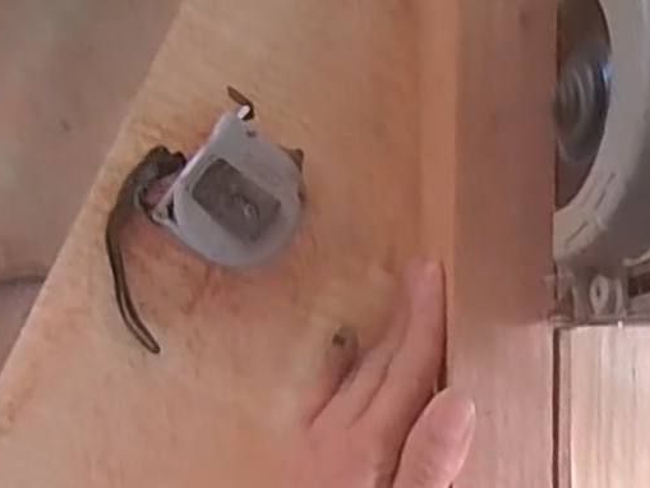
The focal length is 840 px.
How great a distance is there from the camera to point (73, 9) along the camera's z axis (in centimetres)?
108.9

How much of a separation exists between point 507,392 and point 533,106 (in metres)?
0.118

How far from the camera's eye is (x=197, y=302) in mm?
398

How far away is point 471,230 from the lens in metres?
0.345

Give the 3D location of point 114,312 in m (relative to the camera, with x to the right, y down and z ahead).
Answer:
(-0.098, 0.032, 0.394)

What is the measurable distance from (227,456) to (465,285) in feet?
0.466

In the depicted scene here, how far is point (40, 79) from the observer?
3.583ft

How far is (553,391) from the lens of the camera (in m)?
0.345

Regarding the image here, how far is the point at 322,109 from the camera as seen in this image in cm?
41.3

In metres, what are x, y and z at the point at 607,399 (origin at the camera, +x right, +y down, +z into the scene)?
(0.117, 0.064, 0.347)

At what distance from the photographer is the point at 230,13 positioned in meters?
0.409

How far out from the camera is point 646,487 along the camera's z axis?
0.346m

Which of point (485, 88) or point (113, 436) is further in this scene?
point (113, 436)

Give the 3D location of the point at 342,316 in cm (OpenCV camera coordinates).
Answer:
(0.9, 3.5, 40.6)

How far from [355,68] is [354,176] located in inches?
2.11

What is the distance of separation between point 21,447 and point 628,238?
281 mm

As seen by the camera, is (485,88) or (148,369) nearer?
(485,88)

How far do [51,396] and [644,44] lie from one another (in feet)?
0.959

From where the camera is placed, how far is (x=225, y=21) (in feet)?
1.337

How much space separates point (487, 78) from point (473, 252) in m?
0.072

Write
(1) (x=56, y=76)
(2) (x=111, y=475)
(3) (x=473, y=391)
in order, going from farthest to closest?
(1) (x=56, y=76) → (2) (x=111, y=475) → (3) (x=473, y=391)

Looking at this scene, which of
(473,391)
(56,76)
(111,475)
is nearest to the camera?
(473,391)
